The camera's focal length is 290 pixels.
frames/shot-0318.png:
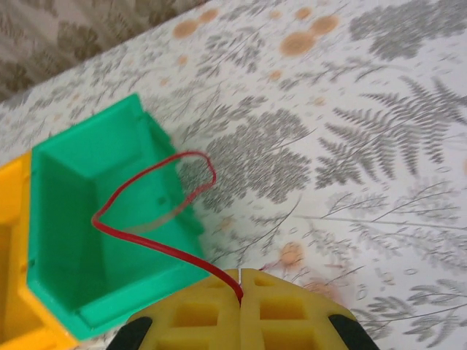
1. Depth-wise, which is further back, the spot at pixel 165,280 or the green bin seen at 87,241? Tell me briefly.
The green bin seen at 87,241 is farther.
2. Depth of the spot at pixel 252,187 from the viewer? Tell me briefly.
It's roughly 278 millimetres from the lens.
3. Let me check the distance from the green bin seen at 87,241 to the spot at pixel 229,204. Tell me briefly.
That's roughly 144 millimetres.
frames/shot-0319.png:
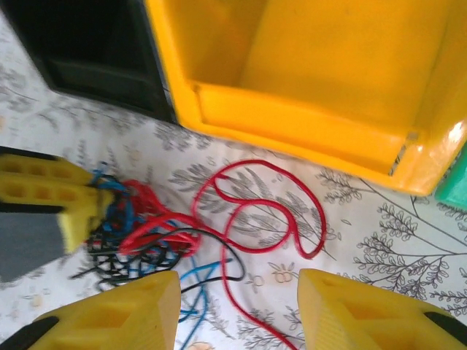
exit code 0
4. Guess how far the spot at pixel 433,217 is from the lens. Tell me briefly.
It's roughly 132 millimetres from the lens.
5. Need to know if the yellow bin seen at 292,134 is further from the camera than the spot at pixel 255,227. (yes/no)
no
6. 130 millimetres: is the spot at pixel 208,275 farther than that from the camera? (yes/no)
yes
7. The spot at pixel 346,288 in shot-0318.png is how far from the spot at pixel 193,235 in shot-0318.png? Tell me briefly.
It comes to 130 millimetres.
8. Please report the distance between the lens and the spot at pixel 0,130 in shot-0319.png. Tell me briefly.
It's 271 millimetres away.
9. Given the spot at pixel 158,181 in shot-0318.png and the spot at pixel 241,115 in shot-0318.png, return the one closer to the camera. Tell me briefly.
Looks like the spot at pixel 158,181 in shot-0318.png.
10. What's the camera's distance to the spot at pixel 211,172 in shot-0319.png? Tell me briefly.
About 179 millimetres from the camera.
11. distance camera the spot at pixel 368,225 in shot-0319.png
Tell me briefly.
Approximately 142 millimetres.
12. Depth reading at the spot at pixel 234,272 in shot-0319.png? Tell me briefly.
Roughly 165 millimetres.
